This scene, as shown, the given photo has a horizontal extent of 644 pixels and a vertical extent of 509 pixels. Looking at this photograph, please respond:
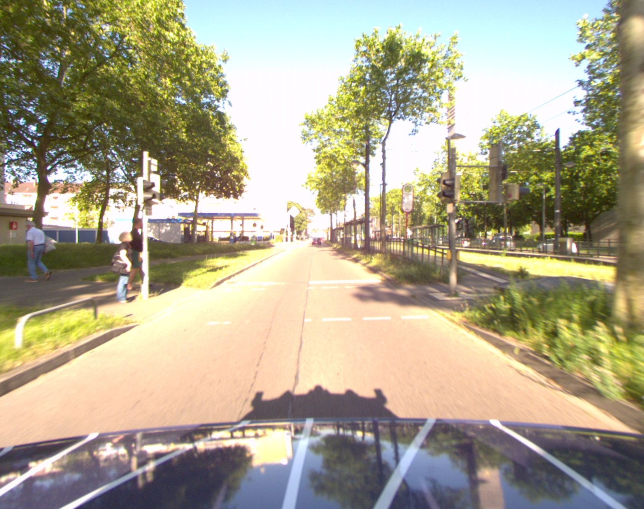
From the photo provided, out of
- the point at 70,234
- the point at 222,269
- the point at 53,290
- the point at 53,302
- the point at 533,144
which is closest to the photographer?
the point at 53,302

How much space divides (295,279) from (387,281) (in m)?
3.56

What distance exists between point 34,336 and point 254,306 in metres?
4.32

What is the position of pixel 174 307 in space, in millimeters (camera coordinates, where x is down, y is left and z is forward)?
(1271, 3602, 8697)

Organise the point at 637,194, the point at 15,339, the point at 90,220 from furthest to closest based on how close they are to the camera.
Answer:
the point at 90,220 → the point at 15,339 → the point at 637,194

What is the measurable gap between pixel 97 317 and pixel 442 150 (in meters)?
39.8

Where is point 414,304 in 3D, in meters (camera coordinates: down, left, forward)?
(1.16, -2.16, 8.64)

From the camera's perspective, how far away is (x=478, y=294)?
9.69m

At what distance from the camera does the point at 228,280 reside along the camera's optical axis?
1309cm

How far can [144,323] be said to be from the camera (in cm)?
714

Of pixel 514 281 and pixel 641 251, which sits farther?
pixel 514 281

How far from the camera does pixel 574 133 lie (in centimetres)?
3891

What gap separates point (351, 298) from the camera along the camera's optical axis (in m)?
9.65

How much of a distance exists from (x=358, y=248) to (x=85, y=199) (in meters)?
31.2

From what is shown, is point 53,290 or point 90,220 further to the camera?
point 90,220

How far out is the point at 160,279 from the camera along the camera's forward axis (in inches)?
450

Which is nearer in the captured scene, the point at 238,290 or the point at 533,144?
the point at 238,290

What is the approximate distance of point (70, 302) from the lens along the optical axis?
8.06 m

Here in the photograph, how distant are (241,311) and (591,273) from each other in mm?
13754

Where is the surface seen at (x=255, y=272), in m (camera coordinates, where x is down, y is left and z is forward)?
(0.81, 3.11, 16.44)

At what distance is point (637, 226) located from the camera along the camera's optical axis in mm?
3791

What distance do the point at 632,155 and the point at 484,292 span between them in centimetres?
668

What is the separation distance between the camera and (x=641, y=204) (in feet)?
12.3
